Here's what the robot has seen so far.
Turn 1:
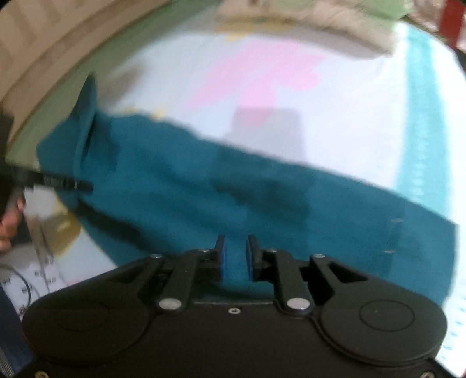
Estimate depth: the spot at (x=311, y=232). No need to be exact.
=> approximately 230 mm
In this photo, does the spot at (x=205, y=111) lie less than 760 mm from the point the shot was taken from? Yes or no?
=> yes
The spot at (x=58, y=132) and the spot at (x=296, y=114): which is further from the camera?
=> the spot at (x=58, y=132)
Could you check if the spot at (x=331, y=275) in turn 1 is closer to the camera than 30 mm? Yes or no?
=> no
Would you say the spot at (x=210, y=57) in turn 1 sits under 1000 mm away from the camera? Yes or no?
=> yes
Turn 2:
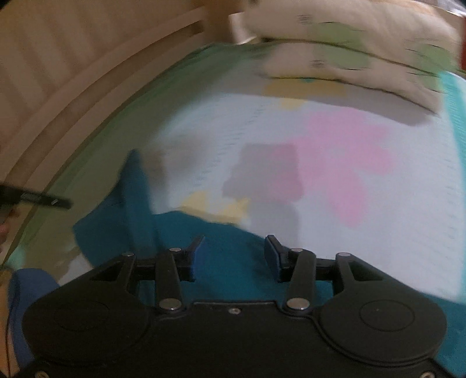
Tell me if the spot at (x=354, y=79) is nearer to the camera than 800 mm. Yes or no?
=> yes
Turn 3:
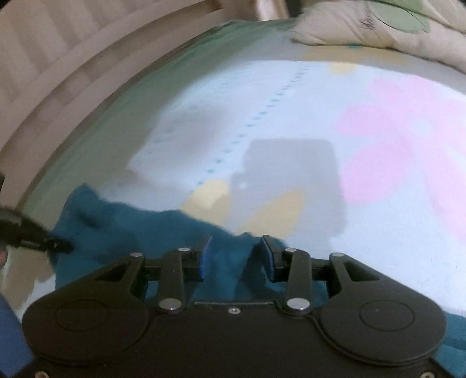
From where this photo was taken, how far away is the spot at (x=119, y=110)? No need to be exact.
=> approximately 524 mm
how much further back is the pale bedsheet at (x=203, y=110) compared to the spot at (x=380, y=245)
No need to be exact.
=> approximately 214 mm
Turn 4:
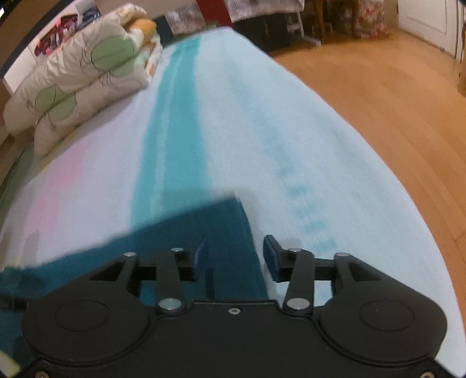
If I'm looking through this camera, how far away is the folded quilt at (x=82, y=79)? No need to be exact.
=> approximately 441 mm
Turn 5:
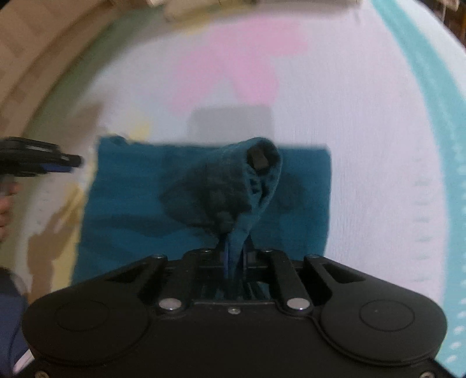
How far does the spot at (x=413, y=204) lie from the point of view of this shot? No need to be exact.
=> approximately 159 mm
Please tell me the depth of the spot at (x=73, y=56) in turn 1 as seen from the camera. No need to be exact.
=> approximately 565 mm
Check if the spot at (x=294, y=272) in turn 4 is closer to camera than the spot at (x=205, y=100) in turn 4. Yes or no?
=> yes
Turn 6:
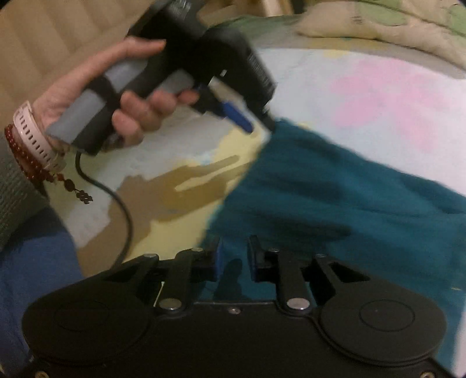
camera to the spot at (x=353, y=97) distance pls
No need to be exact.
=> approximately 275 mm
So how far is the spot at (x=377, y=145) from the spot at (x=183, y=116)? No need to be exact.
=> approximately 324 mm
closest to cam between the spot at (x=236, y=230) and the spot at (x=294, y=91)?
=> the spot at (x=236, y=230)
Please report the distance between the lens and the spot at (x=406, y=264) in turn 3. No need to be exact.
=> approximately 129 mm
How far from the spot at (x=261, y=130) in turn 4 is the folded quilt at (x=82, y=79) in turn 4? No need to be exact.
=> approximately 541 mm
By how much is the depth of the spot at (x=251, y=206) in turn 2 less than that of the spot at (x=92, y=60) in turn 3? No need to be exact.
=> 114 mm
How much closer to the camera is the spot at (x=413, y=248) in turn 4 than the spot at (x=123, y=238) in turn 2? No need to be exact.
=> 223 mm
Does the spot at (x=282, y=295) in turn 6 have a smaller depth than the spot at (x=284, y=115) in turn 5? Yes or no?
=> yes
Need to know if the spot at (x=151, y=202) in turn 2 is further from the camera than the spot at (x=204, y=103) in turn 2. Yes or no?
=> no
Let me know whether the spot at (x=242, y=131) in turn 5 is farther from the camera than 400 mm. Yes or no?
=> no
